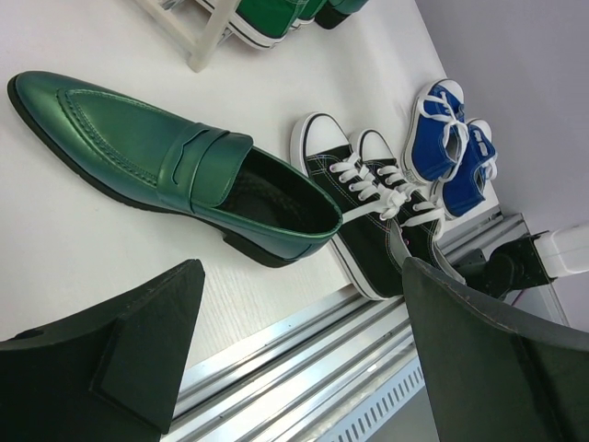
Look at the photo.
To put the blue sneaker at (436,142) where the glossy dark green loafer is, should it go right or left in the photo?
Left.

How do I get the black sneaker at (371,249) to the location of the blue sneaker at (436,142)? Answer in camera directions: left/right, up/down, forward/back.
12.3 cm right; 15.4 cm up; 11.6 cm forward.

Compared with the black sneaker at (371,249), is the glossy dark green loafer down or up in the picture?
Up.

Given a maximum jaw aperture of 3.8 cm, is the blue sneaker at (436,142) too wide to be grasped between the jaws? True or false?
True.

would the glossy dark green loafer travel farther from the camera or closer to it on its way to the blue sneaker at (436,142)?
Farther.

